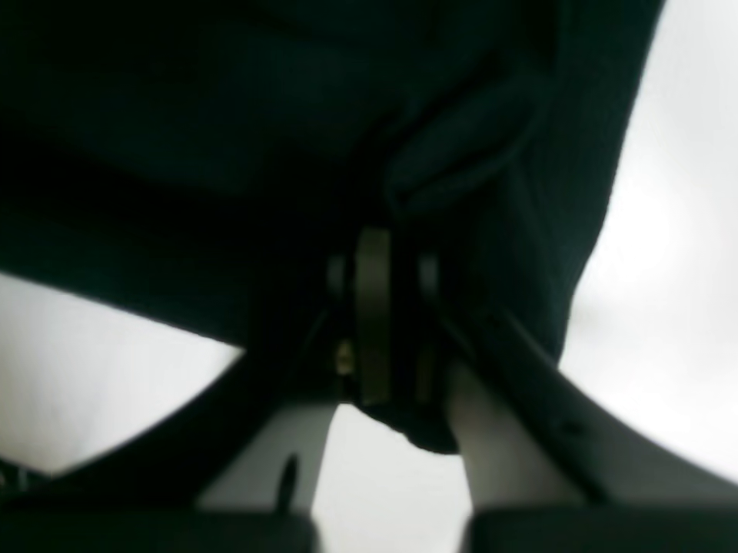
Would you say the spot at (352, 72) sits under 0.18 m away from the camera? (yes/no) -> yes
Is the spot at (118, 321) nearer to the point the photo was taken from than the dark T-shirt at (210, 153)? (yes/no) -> no
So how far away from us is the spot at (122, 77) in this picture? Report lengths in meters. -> 0.139
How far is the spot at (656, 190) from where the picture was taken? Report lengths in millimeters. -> 125
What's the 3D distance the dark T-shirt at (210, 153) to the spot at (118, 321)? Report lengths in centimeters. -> 8.1
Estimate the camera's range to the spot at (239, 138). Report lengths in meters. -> 0.137
